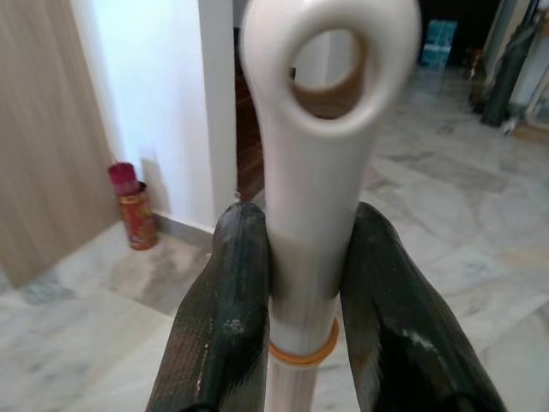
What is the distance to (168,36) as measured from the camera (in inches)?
34.38

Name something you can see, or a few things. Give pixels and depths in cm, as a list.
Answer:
- cream broom handle (314, 223): 7.2 cm

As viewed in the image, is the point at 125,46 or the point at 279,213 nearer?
the point at 279,213

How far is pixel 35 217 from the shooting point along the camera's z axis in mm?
1015

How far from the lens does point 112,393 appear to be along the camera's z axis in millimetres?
813

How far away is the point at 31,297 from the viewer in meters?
1.007

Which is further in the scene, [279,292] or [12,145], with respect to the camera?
[12,145]

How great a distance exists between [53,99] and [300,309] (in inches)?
44.38

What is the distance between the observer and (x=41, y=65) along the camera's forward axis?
3.018 feet

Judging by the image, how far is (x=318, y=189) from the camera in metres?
0.067

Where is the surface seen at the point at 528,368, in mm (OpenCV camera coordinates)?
(635, 414, 890)

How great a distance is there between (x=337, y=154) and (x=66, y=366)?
3.383 feet

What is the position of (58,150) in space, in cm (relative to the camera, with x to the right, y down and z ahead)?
(-64.1, -16.0, 102.3)

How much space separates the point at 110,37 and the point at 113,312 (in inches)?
29.73

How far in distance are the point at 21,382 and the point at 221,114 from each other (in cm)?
82.1

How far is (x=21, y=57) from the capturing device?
0.877m

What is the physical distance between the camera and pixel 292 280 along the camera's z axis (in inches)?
3.26

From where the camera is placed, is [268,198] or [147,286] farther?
[147,286]
